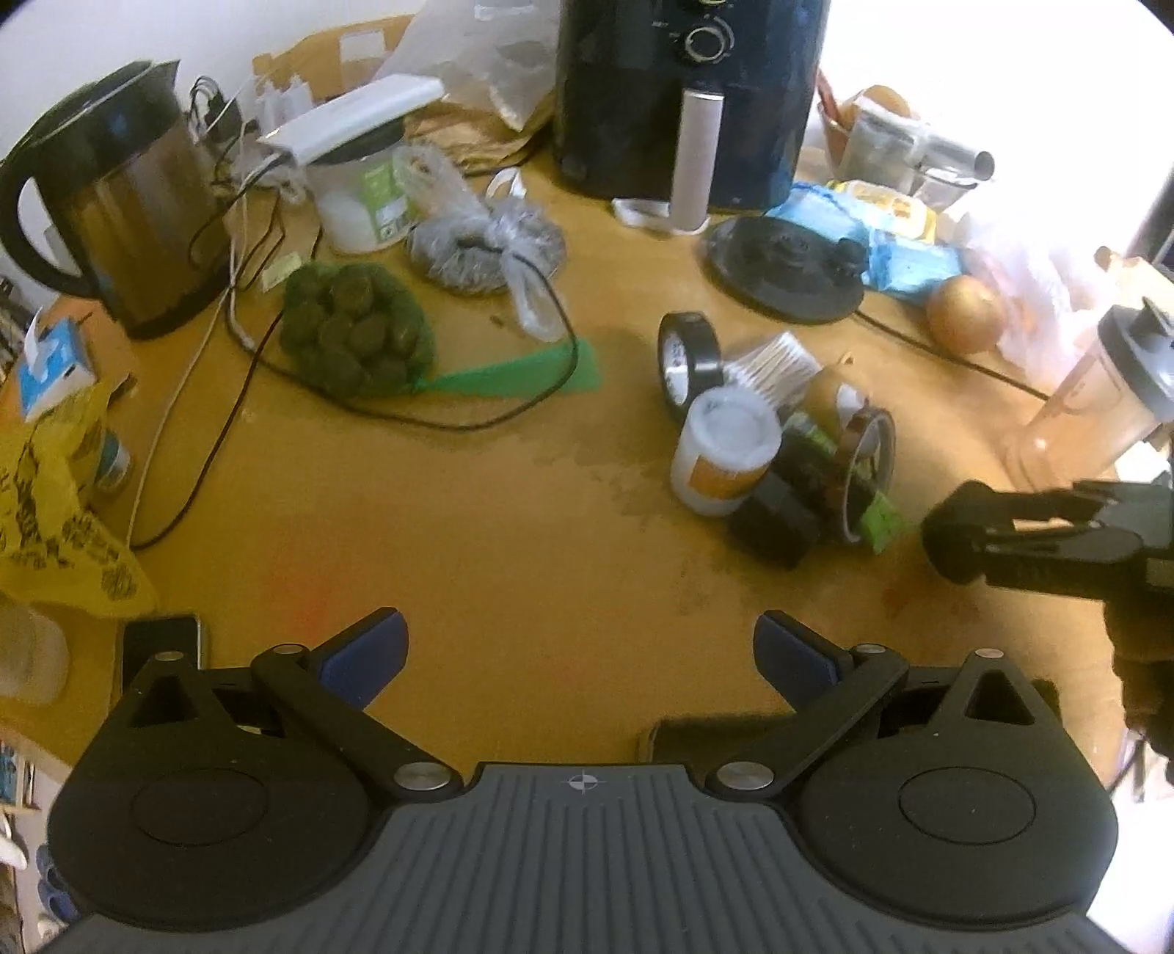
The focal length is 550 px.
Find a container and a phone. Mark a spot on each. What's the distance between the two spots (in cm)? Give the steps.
Container: at (731, 435), depth ~ 28.8 cm
Phone: at (144, 637), depth ~ 25.9 cm
Difference across the image ~ 38.4 cm
Depth difference = 28.8 - 25.9 = 2.9 cm
Total distance = sqrt(difference across the image**2 + depth difference**2) = sqrt(38.4**2 + 2.9**2) = 38.5 cm
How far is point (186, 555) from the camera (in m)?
0.302
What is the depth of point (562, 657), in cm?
28.6
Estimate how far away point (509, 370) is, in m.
0.377
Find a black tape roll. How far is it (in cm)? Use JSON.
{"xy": [687, 343], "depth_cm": 30.8}
